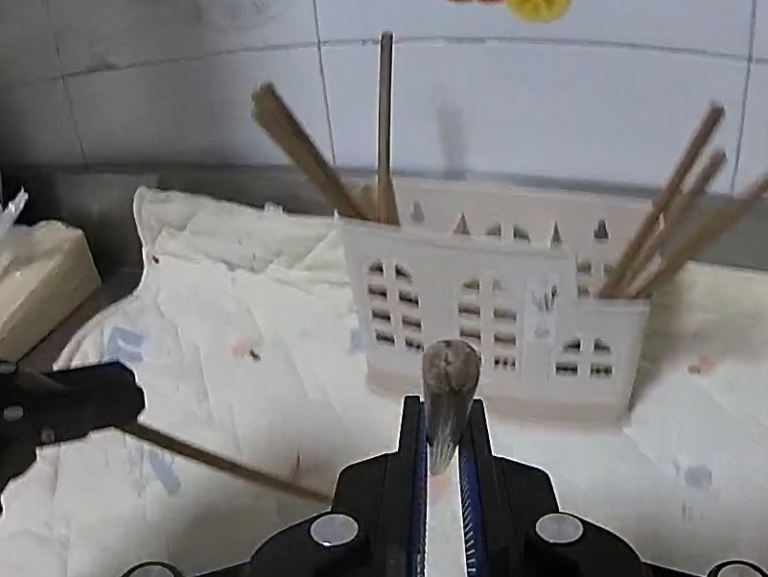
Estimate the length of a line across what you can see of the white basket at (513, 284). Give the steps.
Real size ≈ 18.5 cm
Edge pixels: (353, 288), (647, 313)
Apparent size = √((647 - 353)² + (313 - 288)²) = 295 px
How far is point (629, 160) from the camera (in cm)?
43.1
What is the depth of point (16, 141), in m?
0.61
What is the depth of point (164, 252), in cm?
55.2
